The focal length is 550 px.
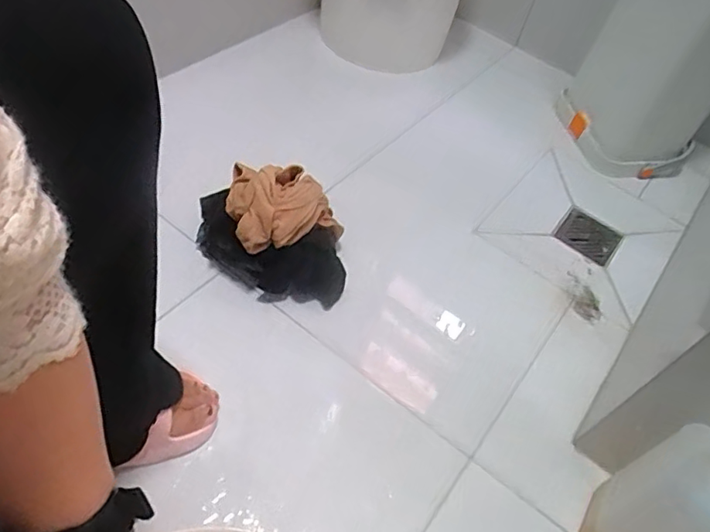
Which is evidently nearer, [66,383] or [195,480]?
[66,383]

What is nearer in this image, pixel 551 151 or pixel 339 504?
pixel 339 504

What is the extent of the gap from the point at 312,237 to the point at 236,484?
317 millimetres

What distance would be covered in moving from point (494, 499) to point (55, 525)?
0.474m

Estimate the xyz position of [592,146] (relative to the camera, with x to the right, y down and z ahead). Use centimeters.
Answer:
(45.0, -22.7, 105.1)

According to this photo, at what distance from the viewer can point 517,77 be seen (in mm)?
1147

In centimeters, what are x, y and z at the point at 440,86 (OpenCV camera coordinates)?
(16.8, -35.2, 109.0)

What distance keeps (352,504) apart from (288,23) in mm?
936

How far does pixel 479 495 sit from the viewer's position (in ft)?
2.071

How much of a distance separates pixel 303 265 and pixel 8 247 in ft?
1.578

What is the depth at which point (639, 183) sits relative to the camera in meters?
1.021

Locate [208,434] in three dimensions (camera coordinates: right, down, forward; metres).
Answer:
(-0.162, 0.186, 0.611)

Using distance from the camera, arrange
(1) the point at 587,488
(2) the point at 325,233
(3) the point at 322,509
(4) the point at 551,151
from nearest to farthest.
(3) the point at 322,509, (1) the point at 587,488, (2) the point at 325,233, (4) the point at 551,151

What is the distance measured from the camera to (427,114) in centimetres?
108.9

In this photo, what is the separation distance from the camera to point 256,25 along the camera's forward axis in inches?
45.98

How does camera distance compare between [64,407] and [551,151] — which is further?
[551,151]

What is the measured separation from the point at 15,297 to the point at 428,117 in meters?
0.933

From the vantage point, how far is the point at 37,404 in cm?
28.1

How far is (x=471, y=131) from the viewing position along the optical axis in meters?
1.081

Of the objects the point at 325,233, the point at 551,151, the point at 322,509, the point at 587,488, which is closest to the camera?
the point at 322,509

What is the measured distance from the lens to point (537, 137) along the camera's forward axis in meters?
1.086

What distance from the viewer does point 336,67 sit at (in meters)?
1.127

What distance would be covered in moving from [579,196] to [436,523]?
0.657 m
